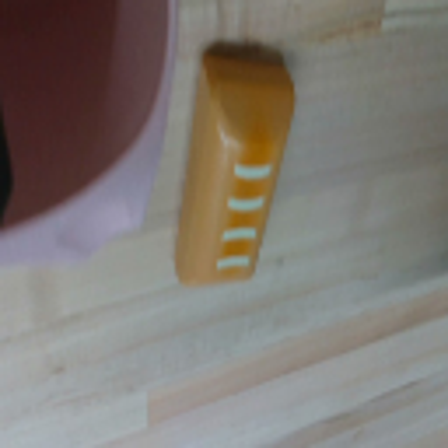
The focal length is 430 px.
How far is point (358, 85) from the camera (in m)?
0.25
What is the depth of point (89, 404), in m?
0.30
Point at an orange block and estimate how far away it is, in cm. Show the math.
Position in the image: (229, 166)
Edge pixels: (191, 158), (277, 171)
Size in the image = sqrt((277 - 191)**2 + (171 - 158)**2) = 87 px
True size ~ 4.3 cm
Depth = focal length * true size / size in the image = 430 * 4.3 / 87 = 21.3 cm
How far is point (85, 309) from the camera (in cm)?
25.6
